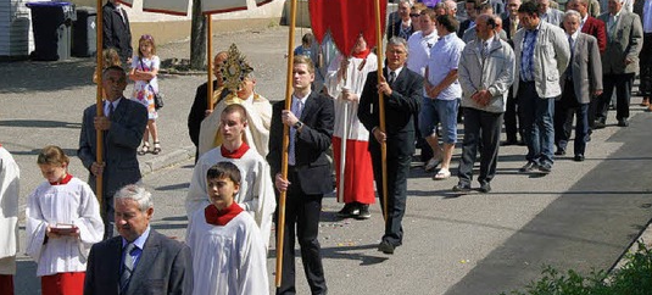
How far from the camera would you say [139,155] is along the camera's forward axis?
16.5 metres

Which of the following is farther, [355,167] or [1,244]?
[355,167]

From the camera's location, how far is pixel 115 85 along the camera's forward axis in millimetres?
10965

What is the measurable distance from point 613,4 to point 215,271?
10.8 meters

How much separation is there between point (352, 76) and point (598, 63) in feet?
13.4

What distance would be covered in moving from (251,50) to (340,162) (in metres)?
12.8

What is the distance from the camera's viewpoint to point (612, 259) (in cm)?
1213

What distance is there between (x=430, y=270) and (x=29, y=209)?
3.69 meters

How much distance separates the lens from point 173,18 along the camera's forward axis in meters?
26.3

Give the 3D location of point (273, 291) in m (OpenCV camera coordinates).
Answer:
(-0.43, 1.19, 11.22)

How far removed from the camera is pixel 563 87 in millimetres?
16390

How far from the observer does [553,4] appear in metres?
18.4

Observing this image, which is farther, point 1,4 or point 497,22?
point 1,4

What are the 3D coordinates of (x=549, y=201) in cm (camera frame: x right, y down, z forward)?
(236, 57, 1439)

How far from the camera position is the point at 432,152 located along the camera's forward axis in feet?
53.0

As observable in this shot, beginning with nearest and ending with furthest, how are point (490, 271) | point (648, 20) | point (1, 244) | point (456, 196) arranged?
point (1, 244), point (490, 271), point (456, 196), point (648, 20)

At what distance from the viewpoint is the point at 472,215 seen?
13.9 metres

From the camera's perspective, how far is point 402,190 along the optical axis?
12.3 m

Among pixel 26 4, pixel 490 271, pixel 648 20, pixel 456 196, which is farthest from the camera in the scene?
pixel 26 4

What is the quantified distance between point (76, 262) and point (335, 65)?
481cm

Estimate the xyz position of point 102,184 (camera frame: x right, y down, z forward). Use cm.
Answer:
(-178, 30, 1091)

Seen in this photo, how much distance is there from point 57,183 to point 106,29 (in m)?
8.71
